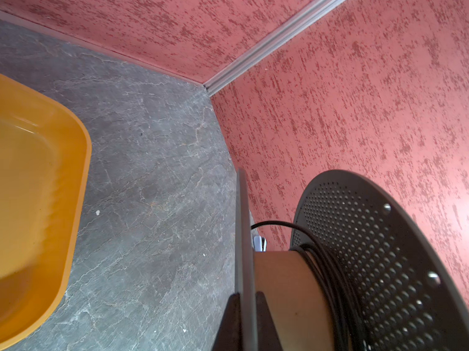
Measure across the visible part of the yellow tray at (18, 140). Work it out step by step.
True span ≈ 24.3 cm
Opposite edges: (20, 84), (20, 340)
Span in the image = 340 - 84 = 256 px
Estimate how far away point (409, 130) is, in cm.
55.0
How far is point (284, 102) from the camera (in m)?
0.67
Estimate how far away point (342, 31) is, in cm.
57.4
